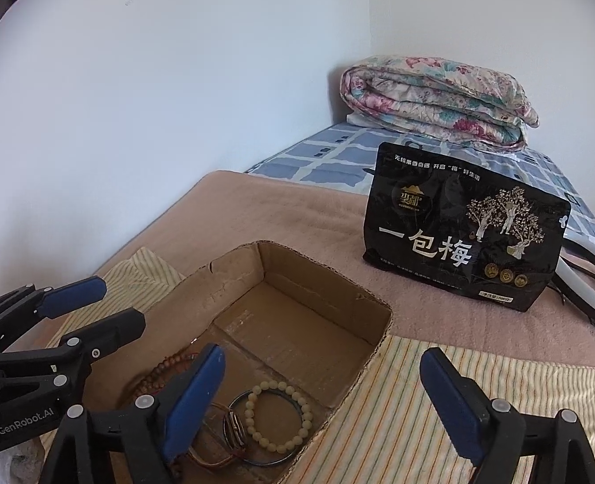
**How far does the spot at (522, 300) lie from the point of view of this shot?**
Maybe 9.2 inches.

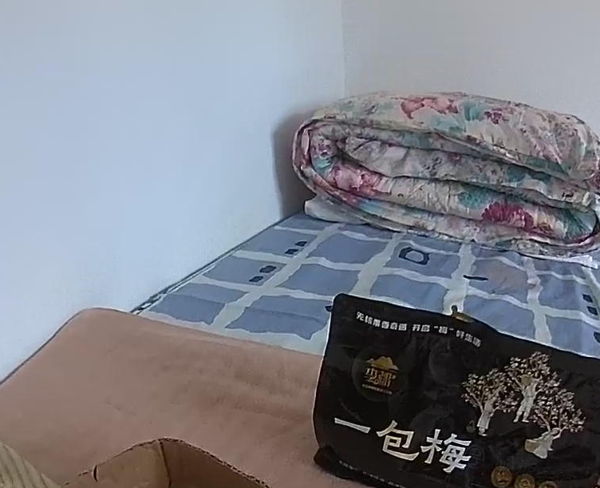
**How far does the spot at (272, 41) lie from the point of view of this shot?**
Maybe 42.0 inches.

